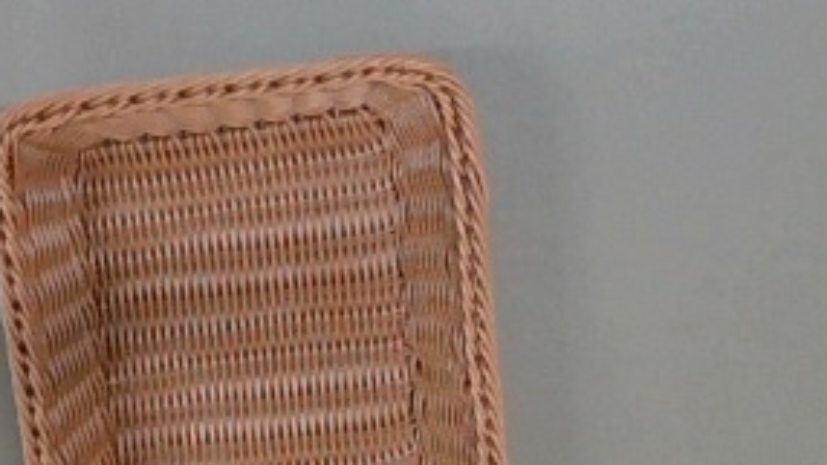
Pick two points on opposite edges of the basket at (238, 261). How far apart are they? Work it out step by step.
Physical span ≈ 24.2 cm
Opposite edges: (22, 421), (496, 366)
Apparent span = √((496 - 22)² + (421 - 366)²) = 477 px
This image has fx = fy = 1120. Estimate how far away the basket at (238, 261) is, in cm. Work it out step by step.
Distance from the camera = focal length · physical span / apparent span = 1120 · 24.2 / 477 = 56.8 cm
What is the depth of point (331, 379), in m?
0.616
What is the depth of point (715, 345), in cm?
61.2
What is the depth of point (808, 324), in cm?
60.8
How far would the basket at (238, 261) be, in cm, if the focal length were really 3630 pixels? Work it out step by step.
Distance from the camera = focal length · physical span / apparent span = 3630 · 24.2 / 477 = 184.2 cm
